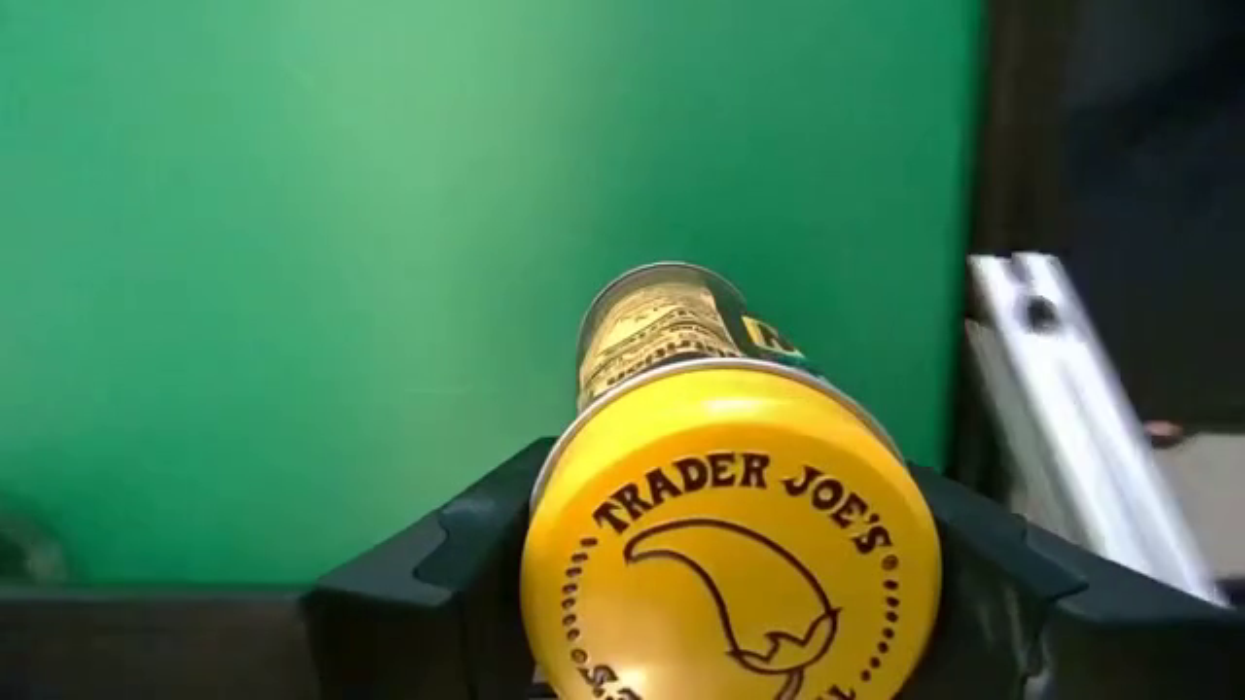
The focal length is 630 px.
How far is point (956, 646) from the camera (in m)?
0.064
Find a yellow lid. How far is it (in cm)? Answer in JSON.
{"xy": [732, 574], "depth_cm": 6.8}
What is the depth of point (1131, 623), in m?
0.045
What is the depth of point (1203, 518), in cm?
20.1
